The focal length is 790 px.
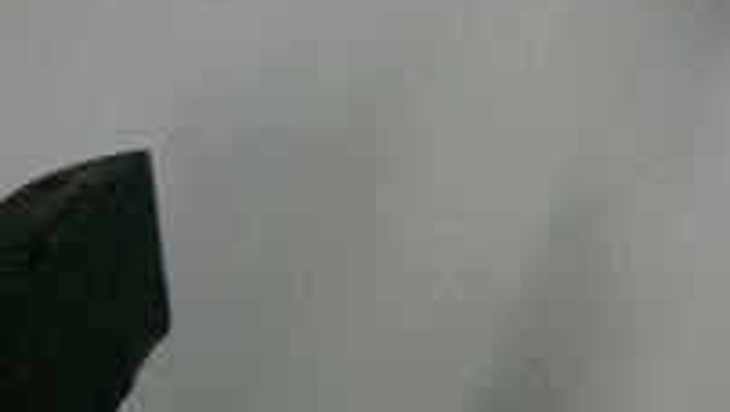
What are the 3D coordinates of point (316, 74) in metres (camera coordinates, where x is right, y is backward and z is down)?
(-0.014, -0.234, -0.039)

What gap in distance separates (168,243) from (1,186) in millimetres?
49

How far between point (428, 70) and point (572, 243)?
6.7 centimetres

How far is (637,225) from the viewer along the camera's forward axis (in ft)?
0.680

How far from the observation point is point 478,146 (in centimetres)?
22.0

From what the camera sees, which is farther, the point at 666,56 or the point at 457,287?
the point at 666,56

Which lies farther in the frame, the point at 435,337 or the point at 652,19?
the point at 652,19

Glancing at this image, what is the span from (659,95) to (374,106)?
0.085 m

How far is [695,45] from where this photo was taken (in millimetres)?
228

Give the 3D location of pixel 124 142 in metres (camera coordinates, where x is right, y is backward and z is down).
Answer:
(-0.066, -0.230, -0.018)

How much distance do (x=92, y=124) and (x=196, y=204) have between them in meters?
0.041

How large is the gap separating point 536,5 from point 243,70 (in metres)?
0.091

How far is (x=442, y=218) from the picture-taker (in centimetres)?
21.3

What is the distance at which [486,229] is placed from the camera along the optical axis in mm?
211

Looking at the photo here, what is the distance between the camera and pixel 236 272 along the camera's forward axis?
21.2 cm

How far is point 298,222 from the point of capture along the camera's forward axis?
0.709 ft

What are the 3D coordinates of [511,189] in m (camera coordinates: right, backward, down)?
(0.041, -0.214, -0.005)

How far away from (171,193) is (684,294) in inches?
5.52

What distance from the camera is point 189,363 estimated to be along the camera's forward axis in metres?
0.204

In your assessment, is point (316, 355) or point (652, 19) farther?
point (652, 19)

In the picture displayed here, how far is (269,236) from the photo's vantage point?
21.5 centimetres
